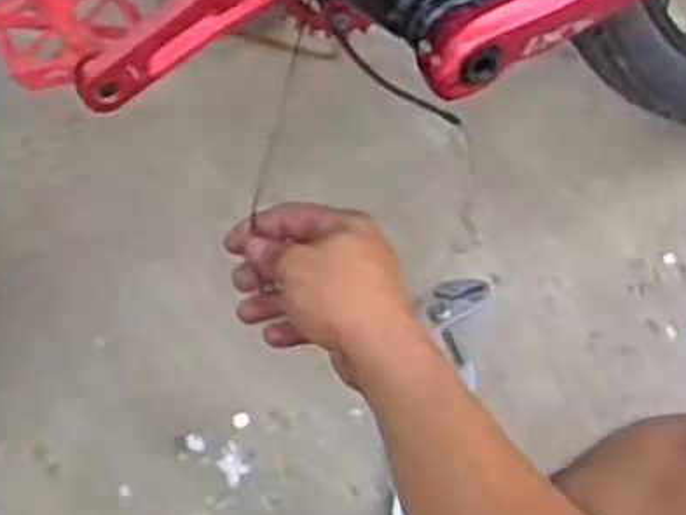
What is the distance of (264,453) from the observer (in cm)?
84.5

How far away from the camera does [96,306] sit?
92.0 centimetres

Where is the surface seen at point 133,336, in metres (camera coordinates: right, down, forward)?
(-0.160, 0.061, 0.898)

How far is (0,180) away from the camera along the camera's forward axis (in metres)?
1.032

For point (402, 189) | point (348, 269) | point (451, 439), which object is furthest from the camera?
point (402, 189)

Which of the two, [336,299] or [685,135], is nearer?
[336,299]

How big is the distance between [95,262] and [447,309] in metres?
0.287

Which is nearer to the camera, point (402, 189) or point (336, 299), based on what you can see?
point (336, 299)

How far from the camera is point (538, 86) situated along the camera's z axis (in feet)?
3.220

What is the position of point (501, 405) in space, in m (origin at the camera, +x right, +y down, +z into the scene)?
(0.121, 0.113, 0.868)

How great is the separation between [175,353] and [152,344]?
19 millimetres

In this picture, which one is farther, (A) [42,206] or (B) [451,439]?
(A) [42,206]

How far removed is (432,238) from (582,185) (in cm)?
13.1

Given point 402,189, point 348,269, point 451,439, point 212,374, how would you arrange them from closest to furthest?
point 451,439
point 348,269
point 212,374
point 402,189

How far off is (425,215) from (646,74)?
0.244 m

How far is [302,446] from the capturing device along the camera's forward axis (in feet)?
2.777

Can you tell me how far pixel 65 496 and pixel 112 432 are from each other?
5.7cm

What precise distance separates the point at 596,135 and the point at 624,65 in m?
0.209

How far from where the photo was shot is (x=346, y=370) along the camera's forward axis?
646 millimetres

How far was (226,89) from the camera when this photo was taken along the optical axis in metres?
1.003

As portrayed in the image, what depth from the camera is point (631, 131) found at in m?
0.970

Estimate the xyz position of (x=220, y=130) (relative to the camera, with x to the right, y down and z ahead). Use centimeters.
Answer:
(-10.1, -10.5, 98.4)

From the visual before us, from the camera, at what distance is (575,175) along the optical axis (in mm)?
959
